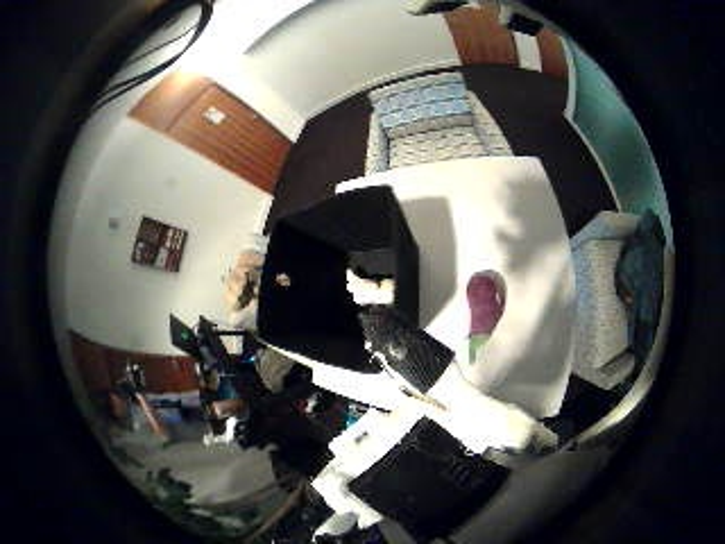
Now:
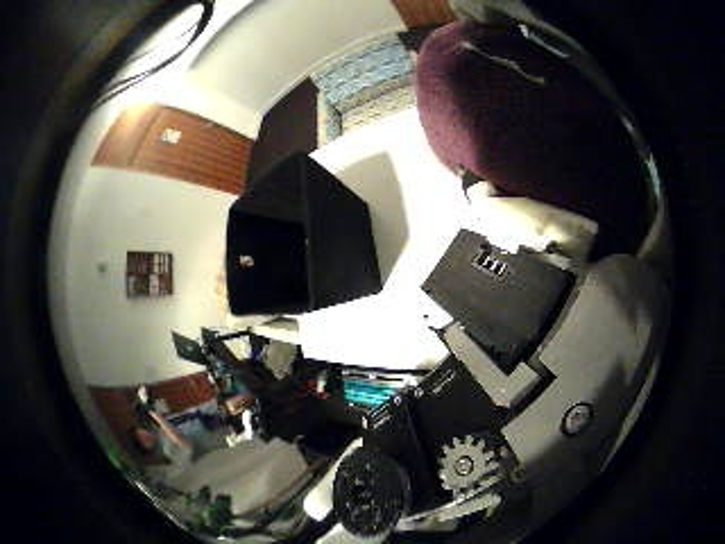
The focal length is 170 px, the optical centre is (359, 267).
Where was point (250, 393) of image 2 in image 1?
[239, 399]
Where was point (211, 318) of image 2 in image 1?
[211, 305]
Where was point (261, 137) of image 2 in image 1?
[301, 141]
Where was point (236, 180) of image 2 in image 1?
[268, 177]
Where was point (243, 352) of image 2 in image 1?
[234, 347]
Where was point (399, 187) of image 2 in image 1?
[455, 239]
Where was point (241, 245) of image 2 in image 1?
[280, 261]
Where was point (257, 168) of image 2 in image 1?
[290, 172]
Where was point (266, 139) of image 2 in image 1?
[305, 144]
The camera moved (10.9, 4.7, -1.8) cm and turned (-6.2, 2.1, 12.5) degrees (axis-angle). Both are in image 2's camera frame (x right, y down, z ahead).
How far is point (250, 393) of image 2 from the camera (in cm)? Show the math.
Match in image 1: (239, 399)
Lens distortion: too large to triangulate
Depth ≈ 65.4 cm
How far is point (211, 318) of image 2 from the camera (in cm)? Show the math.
Match in image 1: (211, 305)
Lens distortion: too large to triangulate
Depth ≈ 183.5 cm
